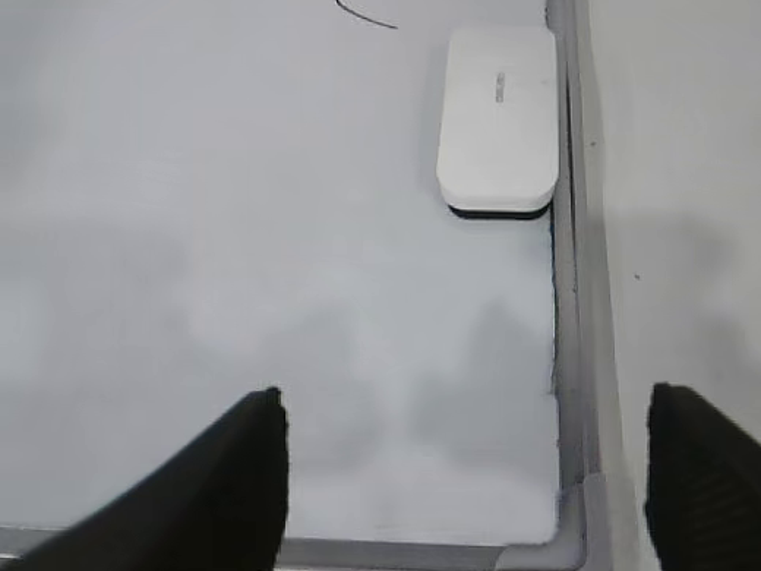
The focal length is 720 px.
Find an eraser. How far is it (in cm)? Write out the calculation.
Location: (498, 119)
Edges: (441, 121), (558, 121)
Size in pixels = 558 - 441 = 117 px
Real size ~ 6.2 cm
Depth = focal length * real size / size in pixels = 720 * 6.2 / 117 = 38.2 cm
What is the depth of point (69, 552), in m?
0.072
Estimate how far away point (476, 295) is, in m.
0.354
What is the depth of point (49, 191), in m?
0.396
